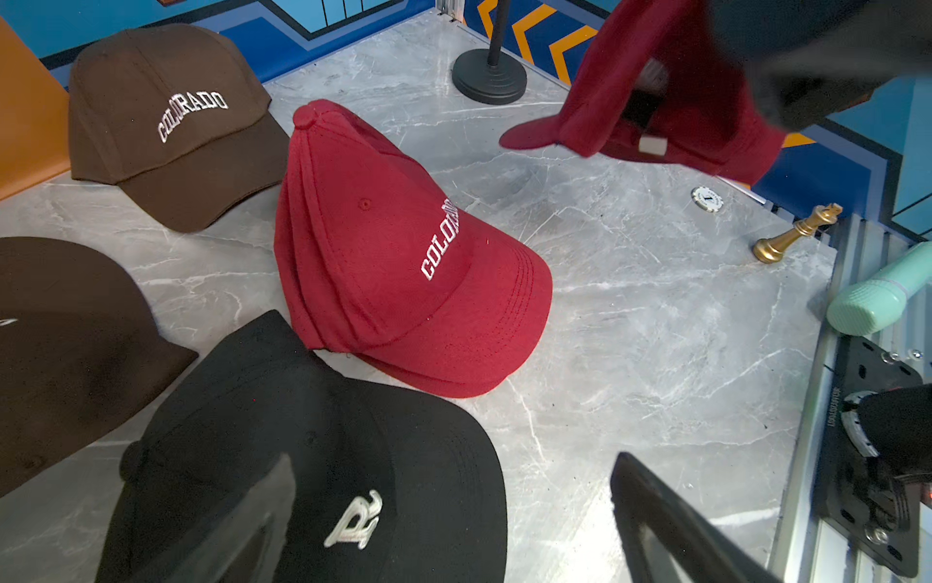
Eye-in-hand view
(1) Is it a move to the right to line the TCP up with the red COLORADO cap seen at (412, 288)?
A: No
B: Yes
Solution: A
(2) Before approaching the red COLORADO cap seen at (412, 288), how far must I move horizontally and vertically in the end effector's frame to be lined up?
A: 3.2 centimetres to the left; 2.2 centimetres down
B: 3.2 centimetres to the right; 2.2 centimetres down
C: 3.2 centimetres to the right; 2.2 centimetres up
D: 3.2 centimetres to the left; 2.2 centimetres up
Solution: A
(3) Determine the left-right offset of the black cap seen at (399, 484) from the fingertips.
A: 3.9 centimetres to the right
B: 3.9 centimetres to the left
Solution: B
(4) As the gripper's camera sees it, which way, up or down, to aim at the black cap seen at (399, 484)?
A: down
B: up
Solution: A
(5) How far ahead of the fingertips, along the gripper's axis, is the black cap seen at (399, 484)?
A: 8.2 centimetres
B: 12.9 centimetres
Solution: A
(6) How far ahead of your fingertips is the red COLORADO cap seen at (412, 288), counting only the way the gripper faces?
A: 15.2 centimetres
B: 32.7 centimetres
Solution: A
